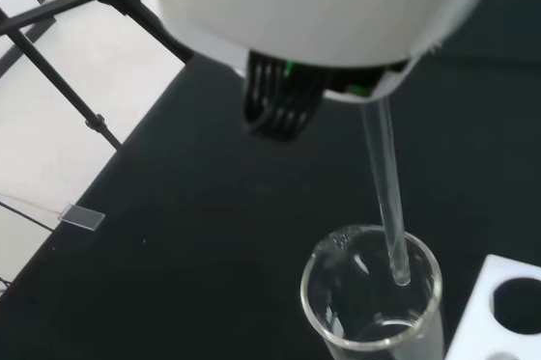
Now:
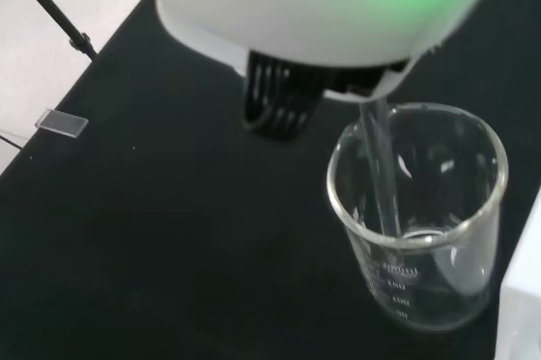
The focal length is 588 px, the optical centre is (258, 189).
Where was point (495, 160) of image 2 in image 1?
[431, 275]
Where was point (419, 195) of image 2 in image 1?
[383, 296]
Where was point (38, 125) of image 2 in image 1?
[60, 219]
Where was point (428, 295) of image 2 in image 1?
out of view
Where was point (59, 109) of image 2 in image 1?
[79, 204]
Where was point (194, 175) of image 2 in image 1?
[197, 267]
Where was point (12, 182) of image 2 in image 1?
[36, 271]
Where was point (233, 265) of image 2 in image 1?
[229, 351]
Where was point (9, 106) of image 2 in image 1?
[23, 176]
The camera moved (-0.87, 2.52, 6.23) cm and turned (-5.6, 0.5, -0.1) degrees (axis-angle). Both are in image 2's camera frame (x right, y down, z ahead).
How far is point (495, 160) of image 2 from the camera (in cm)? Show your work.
Match in image 1: (431, 275)
Lens distortion: small
Without the rotation = (431, 275) rotated by (5.6, -0.5, 0.1) degrees = (424, 217)
Disparity in x = 424 - 495 = -71 px
Pixels from centre = 424 - 258 = 166 px
Depth = (focal length * move right - pixels from centre * move ahead) / disparity = (588 * (-0.87) - 166 * 6.23) / (-71) = (-511.56 - 1034.18) / (-71) = -1545.74 / (-71) = 21.8 cm
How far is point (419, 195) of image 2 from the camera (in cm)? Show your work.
Match in image 1: (383, 296)
Lens distortion: small
Without the rotation = (383, 296) rotated by (5.6, -0.5, 0.1) degrees = (376, 238)
Disparity in x = 376 - 419 = -43 px
Pixels from centre = 376 - 258 = 118 px
Depth = (focal length * move right - pixels from centre * move ahead) / disparity = (588 * (-0.87) - 118 * 6.23) / (-43) = (-511.56 - 735.14) / (-43) = -1246.7 / (-43) = 29.0 cm
